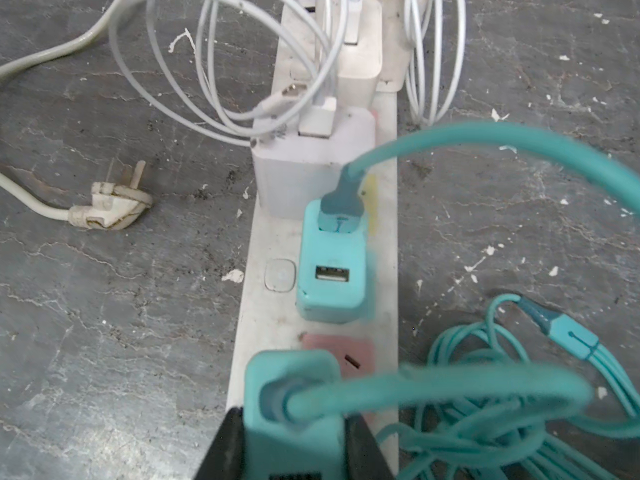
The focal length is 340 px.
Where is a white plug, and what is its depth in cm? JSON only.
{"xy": [120, 203], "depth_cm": 19.5}
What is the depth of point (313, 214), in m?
0.132
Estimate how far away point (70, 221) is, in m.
0.204
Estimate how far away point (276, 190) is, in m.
0.151
